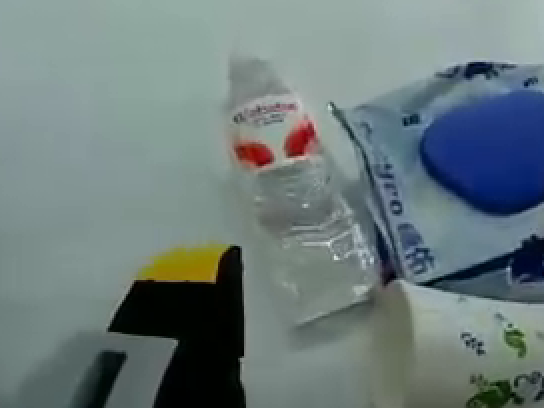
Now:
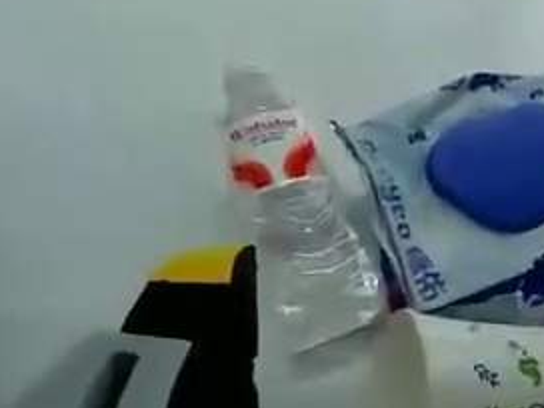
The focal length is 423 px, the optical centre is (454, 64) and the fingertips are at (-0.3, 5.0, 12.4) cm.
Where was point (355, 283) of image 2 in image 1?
[350, 259]
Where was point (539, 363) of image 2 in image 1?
[524, 335]
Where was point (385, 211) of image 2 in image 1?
[378, 188]
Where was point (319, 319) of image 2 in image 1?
[315, 292]
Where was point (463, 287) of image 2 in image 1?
[452, 263]
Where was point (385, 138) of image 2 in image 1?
[381, 121]
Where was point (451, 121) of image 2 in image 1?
[444, 107]
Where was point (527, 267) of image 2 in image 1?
[515, 246]
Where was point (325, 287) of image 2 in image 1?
[321, 262]
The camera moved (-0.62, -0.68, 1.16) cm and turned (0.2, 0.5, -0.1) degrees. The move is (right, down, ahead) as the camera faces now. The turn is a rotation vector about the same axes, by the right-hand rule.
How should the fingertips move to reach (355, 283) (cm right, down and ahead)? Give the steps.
Same point in image 1: (350, 259)
Lens distortion: too large to triangulate
Depth ≈ 17.2 cm
Right of the camera ≈ -4.6 cm
Down from the camera ≈ 10.1 cm
From the fingertips = (right, down, depth) - fingertips = (-4.6, 10.1, 17.2) - (-0.3, 5.0, 12.4) = (-4.3, 5.1, 4.8) cm
Between the fingers? no
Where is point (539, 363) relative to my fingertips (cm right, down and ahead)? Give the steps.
Same point in image 1: (524, 335)
Lens distortion: too large to triangulate
Depth ≈ 13.8 cm
Right of the camera ≈ 3.4 cm
Down from the camera ≈ 12.1 cm
From the fingertips = (right, down, depth) - fingertips = (3.4, 12.1, 13.8) - (-0.3, 5.0, 12.4) = (3.7, 7.1, 1.4) cm
Between the fingers? no
